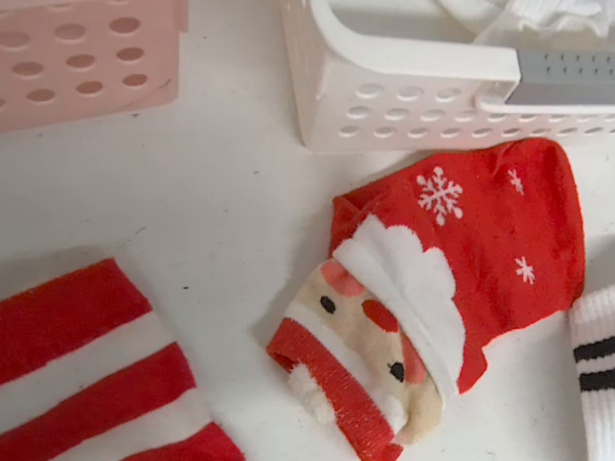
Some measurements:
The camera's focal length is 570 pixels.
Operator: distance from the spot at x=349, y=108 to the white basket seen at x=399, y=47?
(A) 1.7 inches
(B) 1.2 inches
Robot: (A) 1.7 inches
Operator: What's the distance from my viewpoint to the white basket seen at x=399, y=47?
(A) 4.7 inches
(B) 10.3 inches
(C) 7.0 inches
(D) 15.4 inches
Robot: (C) 7.0 inches
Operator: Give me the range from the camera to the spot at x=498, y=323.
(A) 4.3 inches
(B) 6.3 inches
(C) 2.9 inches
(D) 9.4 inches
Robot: (D) 9.4 inches
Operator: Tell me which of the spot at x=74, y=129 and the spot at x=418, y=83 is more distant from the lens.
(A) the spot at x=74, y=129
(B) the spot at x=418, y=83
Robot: (A) the spot at x=74, y=129
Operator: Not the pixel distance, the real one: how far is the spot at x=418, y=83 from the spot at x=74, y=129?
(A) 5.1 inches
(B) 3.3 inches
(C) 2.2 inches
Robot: (A) 5.1 inches
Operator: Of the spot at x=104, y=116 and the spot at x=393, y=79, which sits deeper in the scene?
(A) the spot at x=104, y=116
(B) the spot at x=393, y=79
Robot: (A) the spot at x=104, y=116
